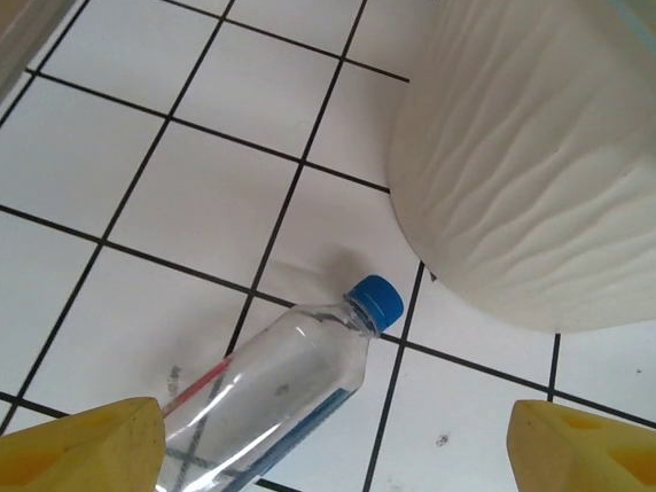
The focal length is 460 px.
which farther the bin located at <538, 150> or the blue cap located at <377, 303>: blue cap
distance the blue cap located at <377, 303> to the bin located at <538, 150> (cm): 12.1
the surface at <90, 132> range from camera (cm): 31.0
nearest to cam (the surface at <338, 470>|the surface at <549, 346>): surface at <338, 470>
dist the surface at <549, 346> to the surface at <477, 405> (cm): 6.5
